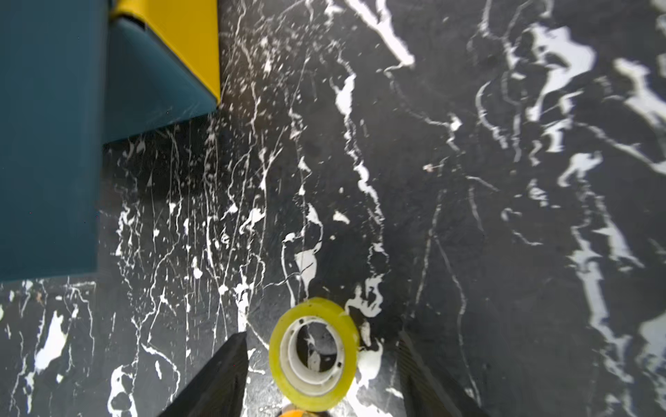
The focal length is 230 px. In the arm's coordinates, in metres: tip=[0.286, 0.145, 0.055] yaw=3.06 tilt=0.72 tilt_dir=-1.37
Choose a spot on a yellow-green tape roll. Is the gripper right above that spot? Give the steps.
Yellow-green tape roll: at (313, 306)
Going straight down, the gripper lands at: (336, 328)
Error right in the image ≈ -0.013 m
Error up in the image ≈ 0.009 m
Image right, in the arm's axes = (cos(yaw), sin(yaw)) = (cos(3.06), sin(3.06)) = (-0.997, 0.082)
Image up, in the arm's axes = (-sin(yaw), cos(yaw)) = (-0.082, -0.997)
Move = error right * image right + error up * image up = -0.013 * (-0.997, 0.082) + 0.009 * (-0.082, -0.997) = (0.012, -0.010) m
New position = tip + move = (0.286, 0.145) + (0.012, -0.010) = (0.298, 0.135) m
Length of the move = sqrt(0.012^2 + (-0.010)^2) = 0.016 m
Lined up (within 0.02 m)? 0.016 < 0.02, so yes
